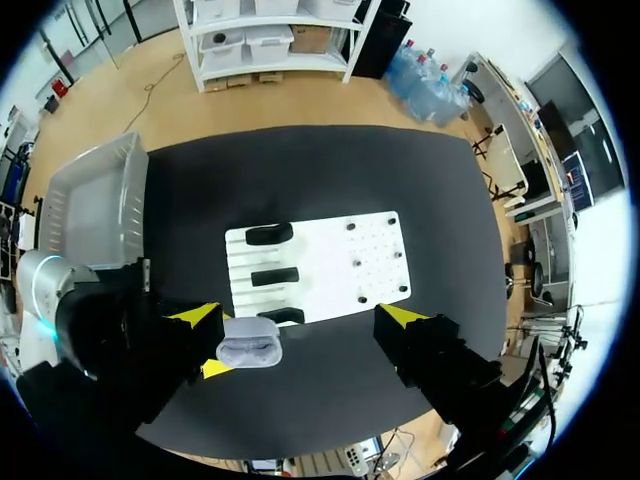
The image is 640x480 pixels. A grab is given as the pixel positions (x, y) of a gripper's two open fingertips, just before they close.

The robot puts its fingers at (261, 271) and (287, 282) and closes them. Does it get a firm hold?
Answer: No

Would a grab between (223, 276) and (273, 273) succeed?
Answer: No

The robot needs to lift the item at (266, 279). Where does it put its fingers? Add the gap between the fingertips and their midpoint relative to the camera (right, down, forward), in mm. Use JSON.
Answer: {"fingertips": [[272, 262], [276, 290]], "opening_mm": 42, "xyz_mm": [-47, 63, 302]}

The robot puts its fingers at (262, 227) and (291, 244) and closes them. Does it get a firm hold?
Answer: No

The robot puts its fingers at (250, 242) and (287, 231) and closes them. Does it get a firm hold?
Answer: No

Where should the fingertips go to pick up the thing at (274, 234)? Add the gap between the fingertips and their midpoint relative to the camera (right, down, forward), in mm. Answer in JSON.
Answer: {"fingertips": [[267, 221], [271, 252]], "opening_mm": 47, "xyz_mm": [-56, 6, 312]}

